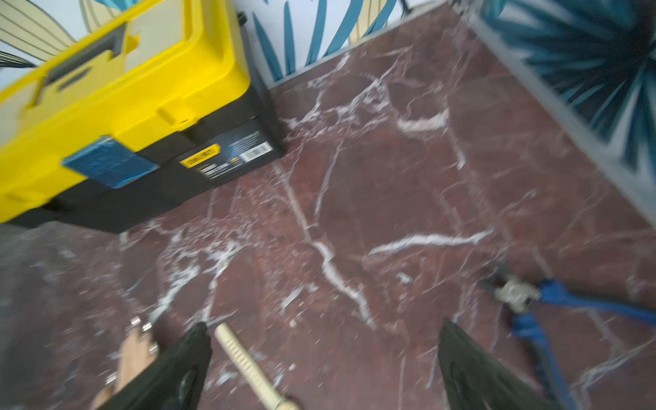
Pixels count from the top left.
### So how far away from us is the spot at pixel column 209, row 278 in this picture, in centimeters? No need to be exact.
That's 32 centimeters.

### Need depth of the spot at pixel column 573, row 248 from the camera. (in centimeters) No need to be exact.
22 centimeters or so.

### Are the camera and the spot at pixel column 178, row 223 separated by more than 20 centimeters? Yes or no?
yes

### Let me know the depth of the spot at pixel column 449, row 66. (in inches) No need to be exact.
13 inches, roughly.

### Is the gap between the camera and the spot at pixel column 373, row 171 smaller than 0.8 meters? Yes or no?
yes

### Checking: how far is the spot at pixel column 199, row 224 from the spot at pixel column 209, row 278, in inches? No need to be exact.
They're about 3 inches apart.

